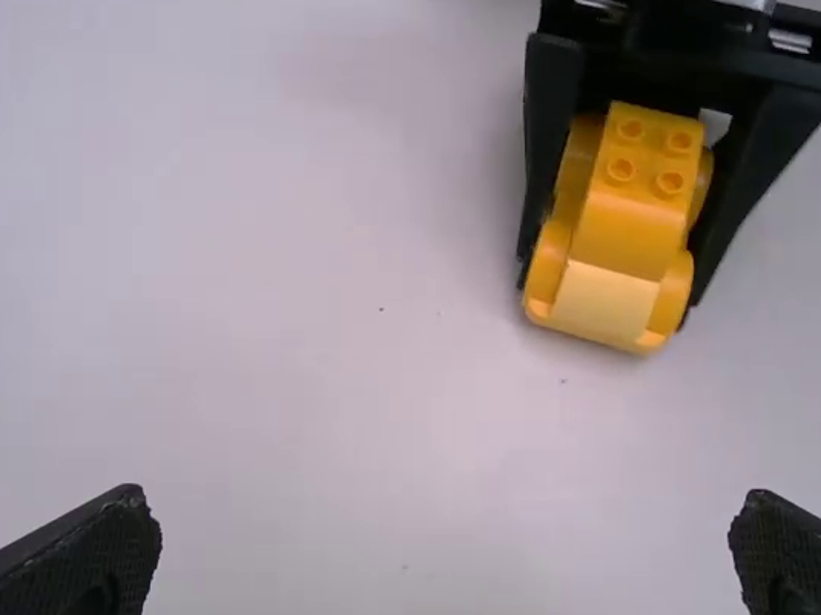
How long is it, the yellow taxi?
Around 83 mm
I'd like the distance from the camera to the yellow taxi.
Around 192 mm
